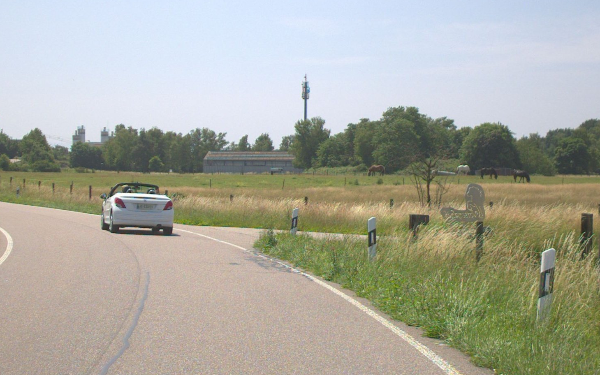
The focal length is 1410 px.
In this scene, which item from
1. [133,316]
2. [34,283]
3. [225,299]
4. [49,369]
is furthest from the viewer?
[34,283]

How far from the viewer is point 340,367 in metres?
12.5

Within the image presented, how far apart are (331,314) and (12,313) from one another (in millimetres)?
4103

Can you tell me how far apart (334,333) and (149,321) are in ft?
7.76

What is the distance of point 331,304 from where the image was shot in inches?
771

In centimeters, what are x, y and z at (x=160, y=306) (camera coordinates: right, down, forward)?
(-184, 156, 1853)

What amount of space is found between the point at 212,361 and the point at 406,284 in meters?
7.72

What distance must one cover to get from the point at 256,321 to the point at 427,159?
31.5 m

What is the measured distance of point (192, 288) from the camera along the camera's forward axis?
21876 millimetres

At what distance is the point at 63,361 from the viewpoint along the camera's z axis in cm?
1295

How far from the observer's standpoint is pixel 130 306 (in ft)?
60.9

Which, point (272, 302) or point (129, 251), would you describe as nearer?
point (272, 302)

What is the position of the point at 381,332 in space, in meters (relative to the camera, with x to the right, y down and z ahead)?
(0.92, 1.63, 16.00)

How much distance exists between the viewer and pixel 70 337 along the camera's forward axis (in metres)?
15.1

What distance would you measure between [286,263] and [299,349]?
16.2 meters

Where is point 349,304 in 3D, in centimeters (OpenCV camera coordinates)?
(70, 164, 1979)

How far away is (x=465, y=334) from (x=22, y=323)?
5.71 meters

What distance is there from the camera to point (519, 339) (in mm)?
13067

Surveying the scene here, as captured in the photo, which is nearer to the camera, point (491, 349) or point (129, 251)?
point (491, 349)

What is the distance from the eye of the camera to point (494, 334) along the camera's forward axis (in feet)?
44.9

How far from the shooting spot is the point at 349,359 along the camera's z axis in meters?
13.2

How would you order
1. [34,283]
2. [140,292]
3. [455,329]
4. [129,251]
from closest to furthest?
[455,329] → [140,292] → [34,283] → [129,251]
